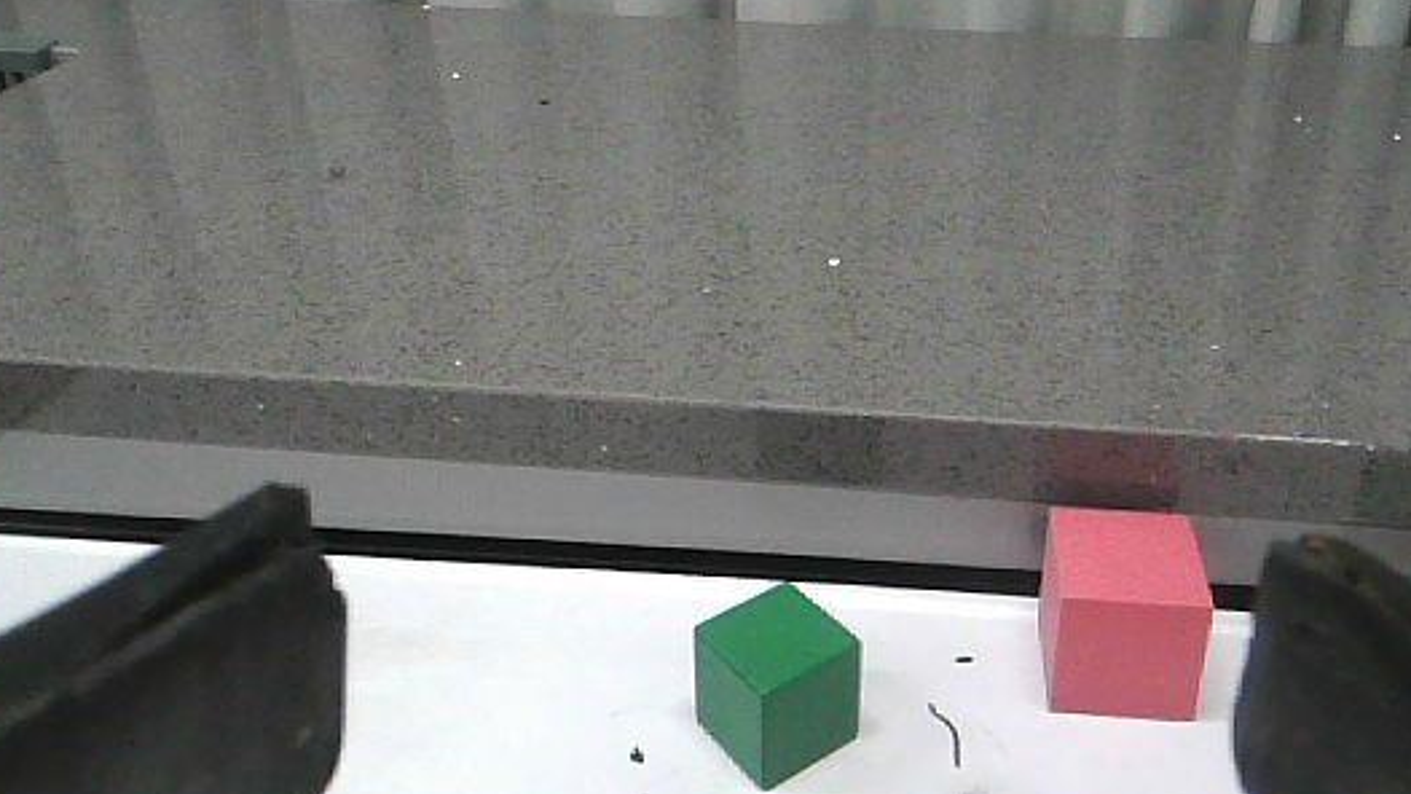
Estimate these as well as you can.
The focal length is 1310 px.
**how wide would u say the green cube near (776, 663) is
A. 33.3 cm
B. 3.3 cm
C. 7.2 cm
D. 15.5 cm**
C

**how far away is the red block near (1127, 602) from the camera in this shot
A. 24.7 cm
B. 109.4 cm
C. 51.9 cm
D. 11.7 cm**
C

